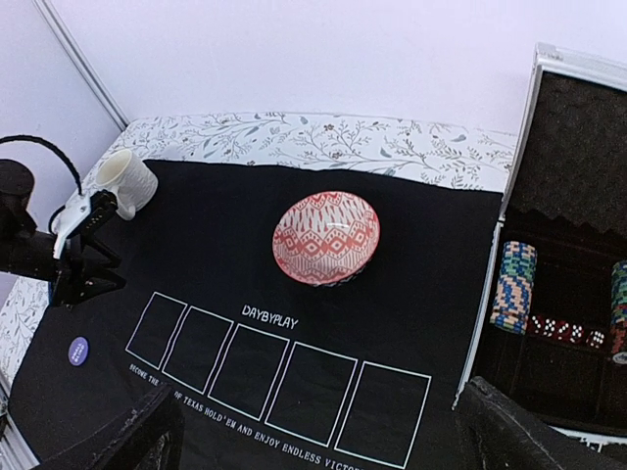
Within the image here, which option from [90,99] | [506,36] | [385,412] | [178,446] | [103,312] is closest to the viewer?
[178,446]

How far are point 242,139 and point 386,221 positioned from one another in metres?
0.327

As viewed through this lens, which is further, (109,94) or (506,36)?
(109,94)

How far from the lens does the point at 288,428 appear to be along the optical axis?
29.7 cm

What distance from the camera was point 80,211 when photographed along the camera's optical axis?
295 millimetres

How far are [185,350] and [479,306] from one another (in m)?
0.344

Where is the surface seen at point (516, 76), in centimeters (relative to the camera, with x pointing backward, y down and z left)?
(-36.4, -21.3, -27.4)

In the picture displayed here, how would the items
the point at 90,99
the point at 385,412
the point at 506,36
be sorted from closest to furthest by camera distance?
the point at 385,412
the point at 506,36
the point at 90,99

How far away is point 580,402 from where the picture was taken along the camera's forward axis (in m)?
0.225

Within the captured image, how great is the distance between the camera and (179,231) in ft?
1.613

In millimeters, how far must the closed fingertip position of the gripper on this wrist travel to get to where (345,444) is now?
238

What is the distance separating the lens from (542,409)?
0.236 metres

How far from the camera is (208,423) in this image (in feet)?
1.033

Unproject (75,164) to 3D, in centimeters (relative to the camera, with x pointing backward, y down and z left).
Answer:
(-72.4, -18.5, 64.0)

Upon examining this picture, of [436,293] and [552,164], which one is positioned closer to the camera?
[552,164]

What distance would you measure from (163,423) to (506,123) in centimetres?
53.4

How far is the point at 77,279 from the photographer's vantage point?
0.308 metres

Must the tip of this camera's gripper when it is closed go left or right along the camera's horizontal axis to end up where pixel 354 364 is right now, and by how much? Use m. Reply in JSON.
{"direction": "right", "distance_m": 0.038}

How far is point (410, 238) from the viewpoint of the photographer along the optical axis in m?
0.387

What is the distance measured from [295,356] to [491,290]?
21.6 cm

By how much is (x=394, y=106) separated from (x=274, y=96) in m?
0.221

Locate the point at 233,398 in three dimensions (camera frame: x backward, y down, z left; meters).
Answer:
(-0.328, 0.180, 0.089)

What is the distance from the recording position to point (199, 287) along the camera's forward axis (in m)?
0.423

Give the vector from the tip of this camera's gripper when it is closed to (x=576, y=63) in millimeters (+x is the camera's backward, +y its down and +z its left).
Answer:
(-64, -167, -175)

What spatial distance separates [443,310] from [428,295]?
24mm

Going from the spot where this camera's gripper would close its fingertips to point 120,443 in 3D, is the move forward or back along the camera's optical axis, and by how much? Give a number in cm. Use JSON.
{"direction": "back", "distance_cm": 3.5}
